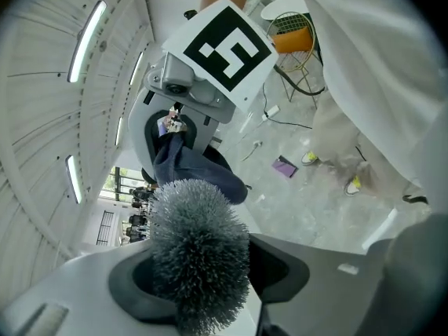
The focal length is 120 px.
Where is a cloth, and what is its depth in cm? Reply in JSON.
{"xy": [176, 162], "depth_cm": 13.4}
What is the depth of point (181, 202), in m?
0.076
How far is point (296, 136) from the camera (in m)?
1.030
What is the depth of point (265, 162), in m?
1.329
